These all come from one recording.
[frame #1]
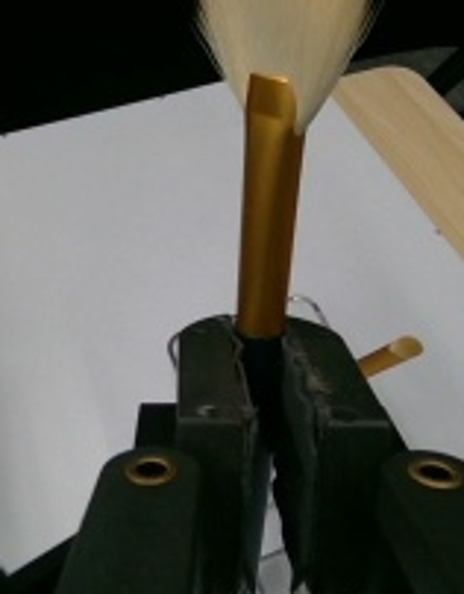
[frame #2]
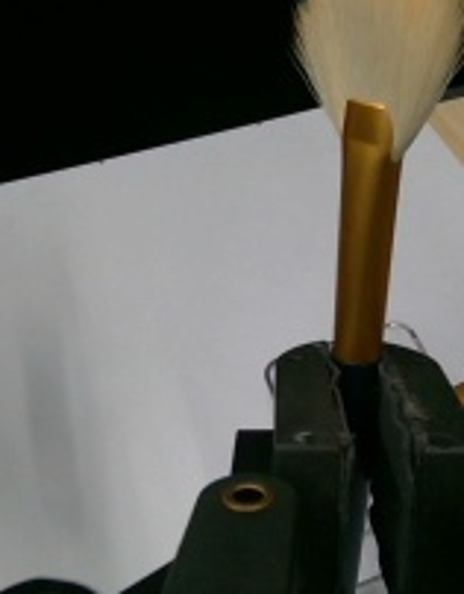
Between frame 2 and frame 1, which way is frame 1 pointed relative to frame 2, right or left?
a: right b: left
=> a
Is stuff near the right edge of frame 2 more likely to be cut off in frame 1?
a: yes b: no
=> b
